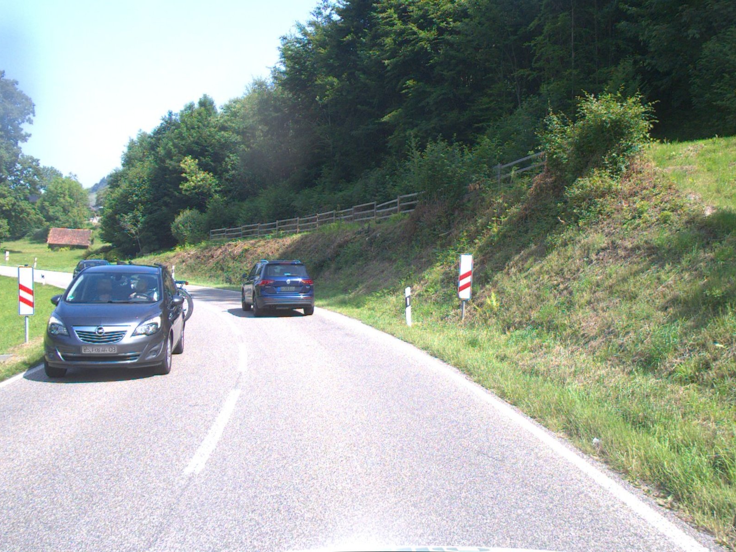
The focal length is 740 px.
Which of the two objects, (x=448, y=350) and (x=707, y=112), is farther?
(x=707, y=112)

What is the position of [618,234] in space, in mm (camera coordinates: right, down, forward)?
(4239, -672, 12408)

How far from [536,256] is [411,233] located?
1275cm

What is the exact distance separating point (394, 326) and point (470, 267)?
7.67ft

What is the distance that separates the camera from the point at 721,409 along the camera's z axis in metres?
6.09

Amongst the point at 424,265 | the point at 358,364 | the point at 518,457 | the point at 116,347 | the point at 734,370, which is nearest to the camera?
the point at 518,457

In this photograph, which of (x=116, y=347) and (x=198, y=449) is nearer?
(x=198, y=449)

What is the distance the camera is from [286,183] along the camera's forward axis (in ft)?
192

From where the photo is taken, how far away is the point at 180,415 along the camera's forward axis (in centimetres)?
810

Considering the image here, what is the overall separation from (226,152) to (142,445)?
65.8 m

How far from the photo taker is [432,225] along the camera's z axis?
27177 mm

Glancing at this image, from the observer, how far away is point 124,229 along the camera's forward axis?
255 ft

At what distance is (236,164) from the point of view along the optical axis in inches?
2828

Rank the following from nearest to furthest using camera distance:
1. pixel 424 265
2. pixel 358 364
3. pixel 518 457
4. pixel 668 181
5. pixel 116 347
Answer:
1. pixel 518 457
2. pixel 116 347
3. pixel 358 364
4. pixel 668 181
5. pixel 424 265

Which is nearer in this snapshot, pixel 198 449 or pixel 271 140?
pixel 198 449

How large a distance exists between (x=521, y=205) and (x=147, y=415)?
15.0m

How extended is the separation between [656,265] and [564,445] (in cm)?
486

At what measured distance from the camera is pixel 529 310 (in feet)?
43.6

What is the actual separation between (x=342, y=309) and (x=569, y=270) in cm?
1225

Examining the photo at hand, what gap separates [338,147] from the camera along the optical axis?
51.7 meters

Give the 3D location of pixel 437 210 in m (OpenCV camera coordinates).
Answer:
(2.54, -2.30, 27.25)

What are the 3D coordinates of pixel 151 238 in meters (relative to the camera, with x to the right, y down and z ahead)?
(-21.73, -3.56, 75.37)

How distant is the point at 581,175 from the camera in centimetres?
1786
